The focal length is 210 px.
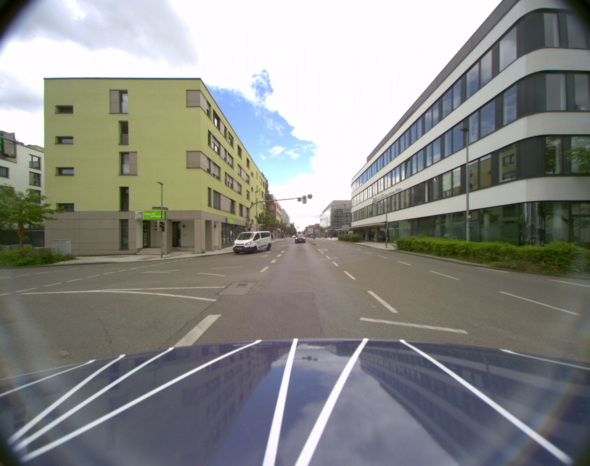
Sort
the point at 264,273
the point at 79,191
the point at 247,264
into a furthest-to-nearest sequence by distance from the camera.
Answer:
the point at 79,191
the point at 247,264
the point at 264,273

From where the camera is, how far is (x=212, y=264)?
499 inches

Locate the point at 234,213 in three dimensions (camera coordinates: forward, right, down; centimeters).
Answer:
(2939, -870, -305)

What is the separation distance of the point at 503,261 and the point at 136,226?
26.5 metres

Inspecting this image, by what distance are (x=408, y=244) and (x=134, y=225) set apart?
24708 mm

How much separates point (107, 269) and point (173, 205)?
9.47 meters

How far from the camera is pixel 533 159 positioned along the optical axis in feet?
39.5

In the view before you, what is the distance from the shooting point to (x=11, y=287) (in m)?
7.72

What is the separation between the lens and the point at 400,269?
9.52 metres

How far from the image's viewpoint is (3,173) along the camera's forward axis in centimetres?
3106

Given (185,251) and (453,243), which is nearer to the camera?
(453,243)

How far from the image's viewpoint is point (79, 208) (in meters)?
19.0

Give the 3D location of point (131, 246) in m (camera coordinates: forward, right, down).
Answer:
(19.07, -15.17, 1.00)

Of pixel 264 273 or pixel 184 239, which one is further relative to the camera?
pixel 184 239

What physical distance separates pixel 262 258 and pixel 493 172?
1700 cm

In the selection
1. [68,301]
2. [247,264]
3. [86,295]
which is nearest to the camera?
[68,301]

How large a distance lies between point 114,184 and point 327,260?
67.7 ft

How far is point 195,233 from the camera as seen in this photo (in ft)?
74.7

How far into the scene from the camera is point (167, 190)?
19033 millimetres

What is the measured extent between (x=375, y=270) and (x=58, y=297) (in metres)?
11.0

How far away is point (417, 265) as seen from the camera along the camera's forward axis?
1078 cm

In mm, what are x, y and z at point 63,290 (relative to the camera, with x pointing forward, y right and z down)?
(7155, -8038, 1896)

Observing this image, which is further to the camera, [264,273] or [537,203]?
[537,203]
